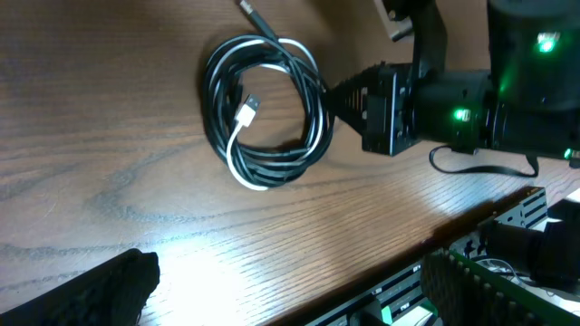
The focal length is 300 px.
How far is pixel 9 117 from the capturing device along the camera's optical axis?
20.4 centimetres

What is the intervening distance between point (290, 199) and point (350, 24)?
0.703ft

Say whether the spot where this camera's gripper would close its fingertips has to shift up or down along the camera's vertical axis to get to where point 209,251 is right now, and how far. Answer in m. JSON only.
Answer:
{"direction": "down", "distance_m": 0.048}

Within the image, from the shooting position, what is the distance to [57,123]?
21.7cm

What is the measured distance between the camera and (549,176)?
1.934 ft

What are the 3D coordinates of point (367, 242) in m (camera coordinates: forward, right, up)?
(0.362, 0.093, -0.097)

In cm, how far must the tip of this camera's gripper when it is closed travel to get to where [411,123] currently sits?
16.9

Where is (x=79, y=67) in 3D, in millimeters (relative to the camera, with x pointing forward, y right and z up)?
(222, -162, 73)

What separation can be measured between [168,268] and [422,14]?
288 millimetres

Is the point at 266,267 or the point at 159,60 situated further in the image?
the point at 266,267

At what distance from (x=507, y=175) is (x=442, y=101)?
0.423 metres

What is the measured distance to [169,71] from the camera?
253 millimetres

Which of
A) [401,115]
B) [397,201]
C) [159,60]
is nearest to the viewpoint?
[401,115]

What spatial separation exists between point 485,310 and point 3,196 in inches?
11.08

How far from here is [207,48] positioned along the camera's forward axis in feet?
0.876

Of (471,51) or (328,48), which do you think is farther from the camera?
(471,51)

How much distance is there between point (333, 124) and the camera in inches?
12.74

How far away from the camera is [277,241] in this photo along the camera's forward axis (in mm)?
305

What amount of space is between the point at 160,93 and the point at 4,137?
0.354 ft

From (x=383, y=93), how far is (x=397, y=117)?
20 mm

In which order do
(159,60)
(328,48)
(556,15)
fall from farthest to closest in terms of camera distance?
(328,48)
(159,60)
(556,15)

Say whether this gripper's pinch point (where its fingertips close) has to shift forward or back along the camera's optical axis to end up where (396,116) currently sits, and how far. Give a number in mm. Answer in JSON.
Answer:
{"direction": "forward", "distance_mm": 118}

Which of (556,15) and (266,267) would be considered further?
(266,267)

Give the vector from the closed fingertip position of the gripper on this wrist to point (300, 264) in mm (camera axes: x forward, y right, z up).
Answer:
(222, 10, -76)

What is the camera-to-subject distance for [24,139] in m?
0.208

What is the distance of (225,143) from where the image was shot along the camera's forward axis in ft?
0.873

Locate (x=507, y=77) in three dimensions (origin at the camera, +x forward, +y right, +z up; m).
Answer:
(0.145, 0.107, 0.043)
